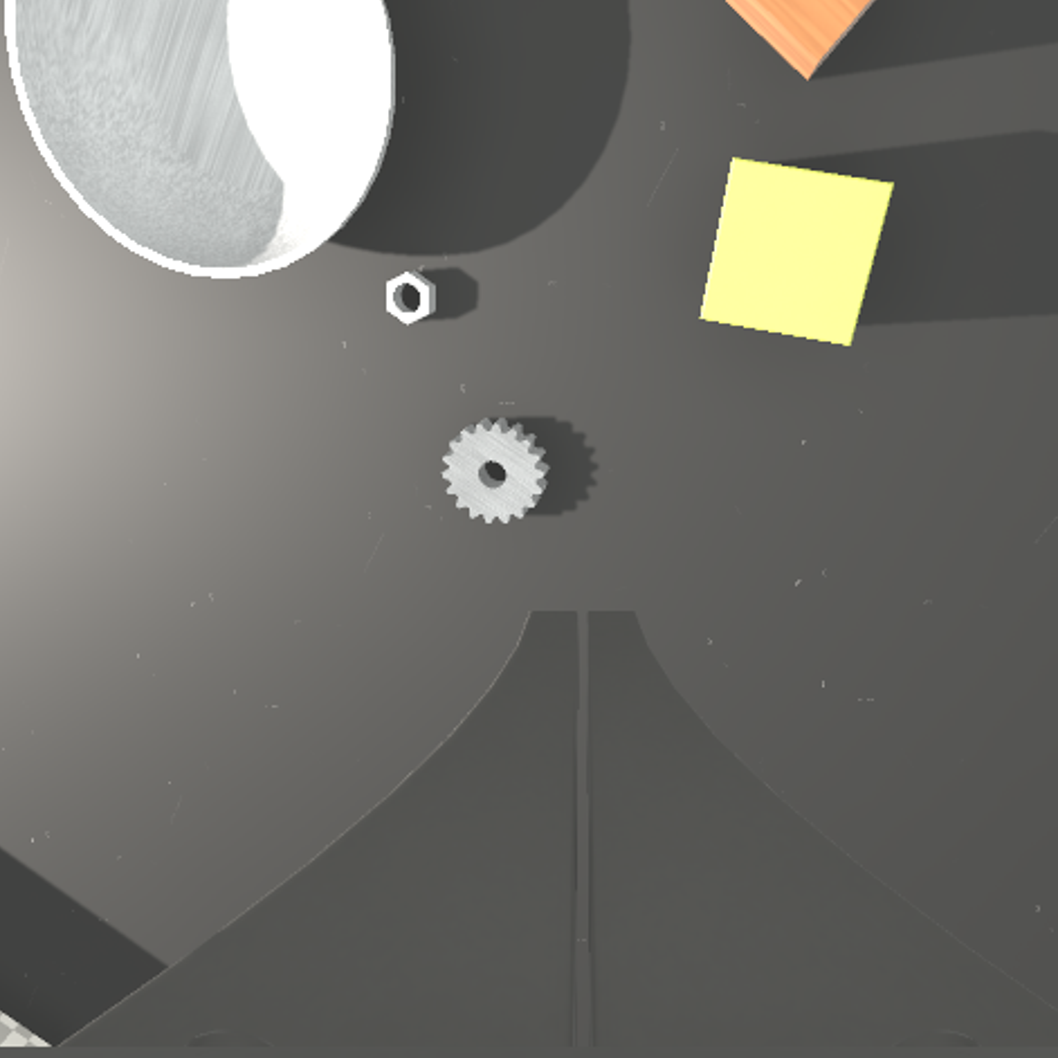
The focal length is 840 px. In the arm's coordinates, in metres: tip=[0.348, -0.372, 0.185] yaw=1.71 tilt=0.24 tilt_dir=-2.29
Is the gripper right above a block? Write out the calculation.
Block: at (794, 250)
Going straight down, the gripper lands at: (680, 348)
Error right in the picture ≈ 0.034 m
Error up in the picture ≈ 0.036 m
Picture right, in the arm's axes = (cos(yaw), sin(yaw)) = (cos(1.71), sin(1.71)) = (-0.139, 0.990)
Picture up, in the arm's axes = (-sin(yaw), cos(yaw)) = (-0.990, -0.139)
Move = error right × picture right + error up × picture up = 0.034 × (-0.139, 0.990) + 0.036 × (-0.990, -0.139) = (-0.040, 0.029) m
Target = tip + move = (0.348, -0.372) + (-0.040, 0.029) = (0.308, -0.343) m
Length of the move = √((-0.040)² + 0.029²) = 0.049 m
Lined up (within 0.02 m)? 0.049 ≥ 0.02, so no
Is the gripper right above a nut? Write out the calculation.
Nut: at (400, 306)
Going straight down, the gripper lands at: (680, 348)
Error right in the picture ≈ -0.103 m
Error up in the picture ≈ 0.013 m
Picture right, in the arm's axes = (cos(yaw), sin(yaw)) = (cos(1.71), sin(1.71)) = (-0.139, 0.990)
Picture up, in the arm's axes = (-sin(yaw), cos(yaw)) = (-0.990, -0.139)
Move = error right × picture right + error up × picture up = -0.103 × (-0.139, 0.990) + 0.013 × (-0.990, -0.139) = (0.001, -0.104) m
Target = tip + move = (0.348, -0.372) + (0.001, -0.104) = (0.349, -0.476) m
Length of the move = √(0.001² + (-0.104)²) = 0.104 m
Lined up (within 0.02 m)? 0.104 ≥ 0.02, so no
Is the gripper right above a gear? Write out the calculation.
Gear: at (515, 466)
Going straight down, the gripper lands at: (680, 348)
Error right in the picture ≈ -0.060 m
Error up in the picture ≈ -0.044 m
Picture right, in the arm's axes = (cos(yaw), sin(yaw)) = (cos(1.71), sin(1.71)) = (-0.139, 0.990)
Picture up, in the arm's axes = (-sin(yaw), cos(yaw)) = (-0.990, -0.139)
Move = error right × picture right + error up × picture up = -0.060 × (-0.139, 0.990) + (-0.044) × (-0.990, -0.139) = (0.052, -0.053) m
Target = tip + move = (0.348, -0.372) + (0.052, -0.053) = (0.400, -0.425) m
Length of the move = √(0.052² + (-0.053)²) = 0.074 m
Lined up (within 0.02 m)? 0.074 ≥ 0.02, so no
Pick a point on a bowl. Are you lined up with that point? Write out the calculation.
Bowl: at (207, 108)
Going straight down, the gripper lands at: (680, 348)
Error right in the picture ≈ -0.170 m
Error up in the picture ≈ 0.081 m
Picture right, in the arm's axes = (cos(yaw), sin(yaw)) = (cos(1.71), sin(1.71)) = (-0.139, 0.990)
Picture up, in the arm's axes = (-sin(yaw), cos(yaw)) = (-0.990, -0.139)
Move = error right × picture right + error up × picture up = -0.170 × (-0.139, 0.990) + 0.081 × (-0.990, -0.139) = (-0.057, -0.180) m
Target = tip + move = (0.348, -0.372) + (-0.057, -0.180) = (0.291, -0.552) m
Length of the move = √((-0.057)² + (-0.180)²) = 0.189 m
Lined up (within 0.02 m)? 0.189 ≥ 0.02, so no
